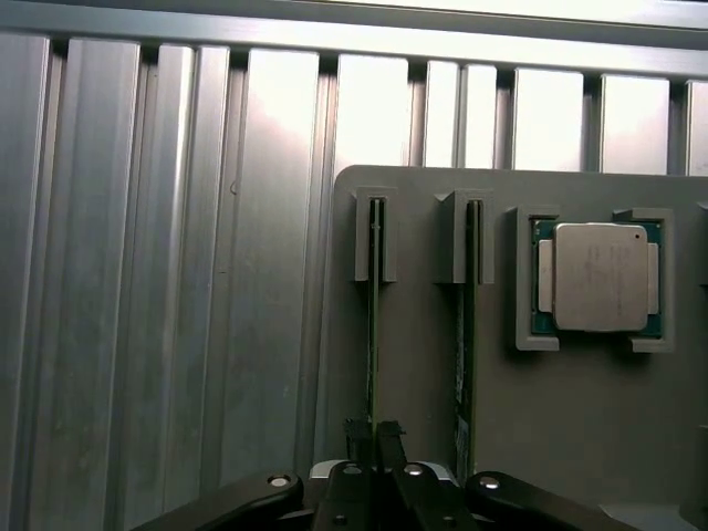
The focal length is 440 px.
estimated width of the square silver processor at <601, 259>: 3.8 cm
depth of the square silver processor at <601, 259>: 17.0 cm
